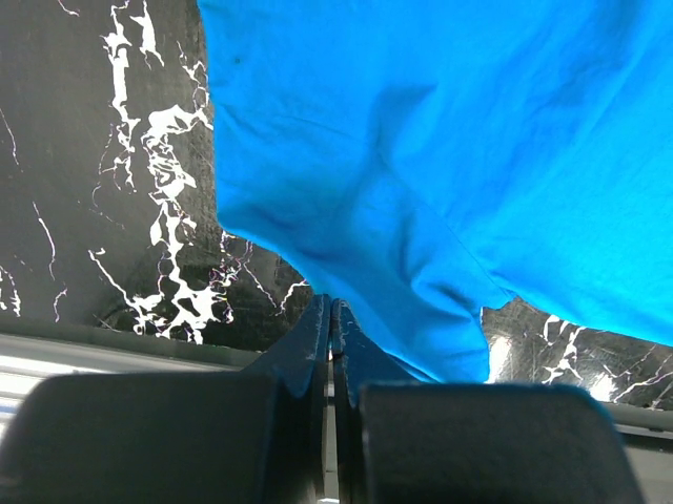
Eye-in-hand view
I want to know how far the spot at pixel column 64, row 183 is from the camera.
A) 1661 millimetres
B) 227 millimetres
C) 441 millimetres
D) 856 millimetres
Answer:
B) 227 millimetres
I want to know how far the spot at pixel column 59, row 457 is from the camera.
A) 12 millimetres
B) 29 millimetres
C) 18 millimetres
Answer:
B) 29 millimetres
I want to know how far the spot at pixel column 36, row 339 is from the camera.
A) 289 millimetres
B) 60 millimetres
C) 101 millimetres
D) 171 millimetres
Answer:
A) 289 millimetres
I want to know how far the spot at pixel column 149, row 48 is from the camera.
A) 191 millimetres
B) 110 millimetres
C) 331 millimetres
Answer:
A) 191 millimetres
